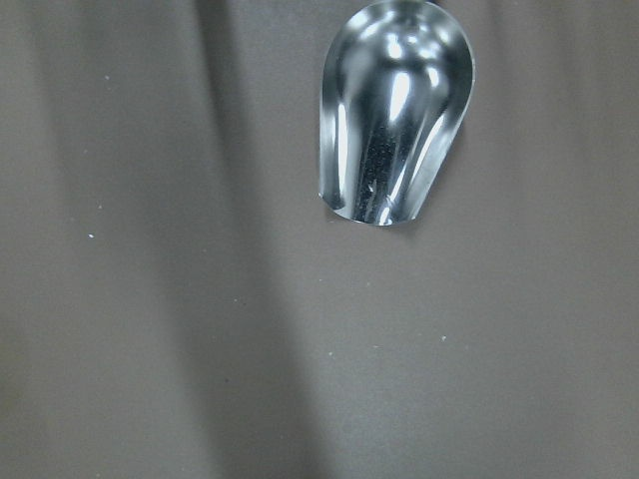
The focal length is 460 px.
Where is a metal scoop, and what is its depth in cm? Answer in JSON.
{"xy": [397, 82], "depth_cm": 30.3}
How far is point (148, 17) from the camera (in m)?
0.333
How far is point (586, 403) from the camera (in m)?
0.343
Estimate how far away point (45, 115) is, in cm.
34.2
